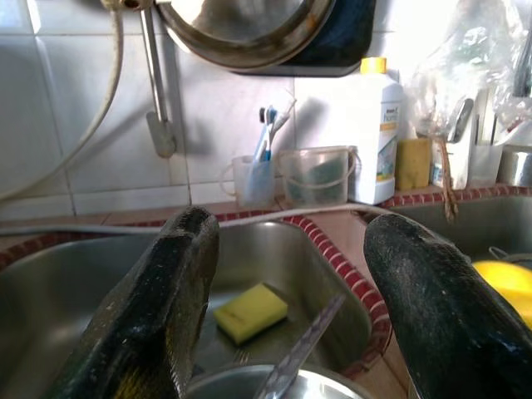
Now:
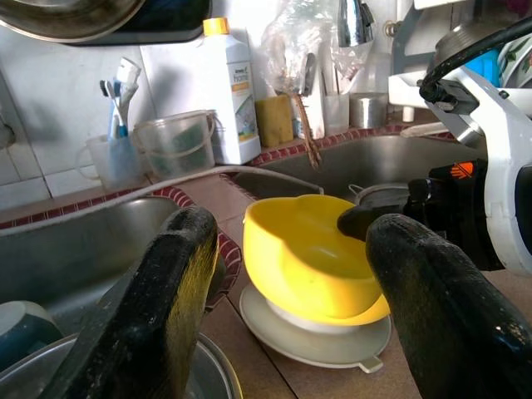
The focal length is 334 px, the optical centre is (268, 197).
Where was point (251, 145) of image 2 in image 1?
[386, 187]
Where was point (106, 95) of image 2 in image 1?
[263, 121]
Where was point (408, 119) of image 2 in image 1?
out of view
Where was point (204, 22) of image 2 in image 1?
[363, 60]
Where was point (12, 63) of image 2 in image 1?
[189, 85]
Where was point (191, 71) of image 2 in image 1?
[336, 106]
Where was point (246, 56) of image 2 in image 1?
[399, 96]
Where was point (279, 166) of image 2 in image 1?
[410, 212]
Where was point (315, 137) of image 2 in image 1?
[455, 187]
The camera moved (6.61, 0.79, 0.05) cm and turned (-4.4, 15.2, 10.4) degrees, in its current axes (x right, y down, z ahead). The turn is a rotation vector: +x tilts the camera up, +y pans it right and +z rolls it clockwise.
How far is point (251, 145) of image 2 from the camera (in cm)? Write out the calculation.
Same point in image 1: (386, 187)
Lens distortion: small
With the camera's turn undone = (386, 187) rotated by (4.4, -15.2, -10.4) degrees = (288, 150)
Parallax in x = 288 - 251 = 37 px
Pixels from centre = 288 - 268 = 20 px
Depth = (focal length * move right - pixels from centre * move ahead) / parallax = (334 * 6.61 - 20 * 0.05) / 37 = (2207.74 - 1) / 37 = 2206.74 / 37 = 59.6 cm
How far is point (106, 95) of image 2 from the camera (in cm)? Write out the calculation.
Same point in image 1: (263, 121)
Lens distortion: small
With the camera's turn undone = (263, 121) rotated by (4.4, -15.2, -10.4) degrees = (154, 100)
Parallax in x = 154 - 106 = 48 px
Pixels from centre = 154 - 268 = -114 px
Depth = (focal length * move right - pixels from centre * move ahead) / parallax = (334 * 6.61 - (-114) * 0.05) / 48 = (2207.74 - (-5.7)) / 48 = 2213.44 / 48 = 46.1 cm
